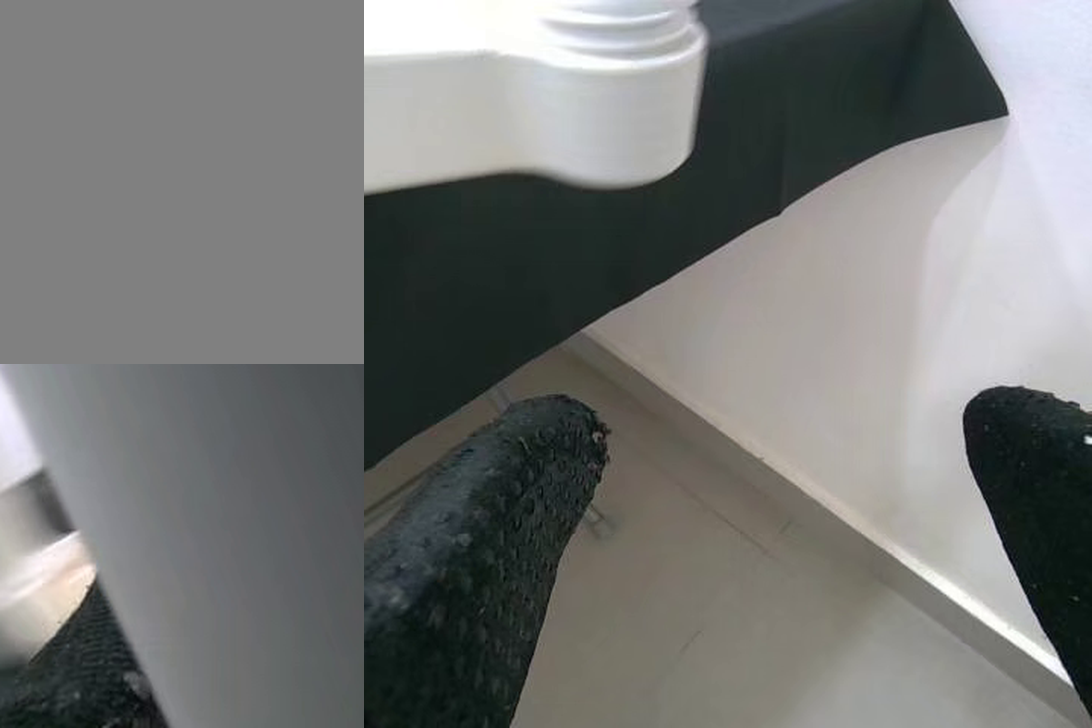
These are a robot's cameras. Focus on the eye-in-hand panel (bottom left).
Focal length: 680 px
**Question:** distance from camera to the leg near x=363, y=492? Tell me briefly.
**Answer:** I'd say 0.050 m.

**Question:** I need the actual distance from point x=240, y=471 to the leg near x=363, y=492, not the on-screen one. Tell me briefly.
**Answer:** That's roughly 0.010 m.

**Question:** distance camera point x=223, y=619
Tell me briefly.
**Answer:** 0.062 m.

**Question:** From this vantage point, how far off is point x=354, y=524? Tell me briefly.
**Answer:** The camera is 0.051 m from point x=354, y=524.

**Question:** camera to point x=304, y=571 distance pls
Tell me briefly.
**Answer:** 0.055 m from the camera.

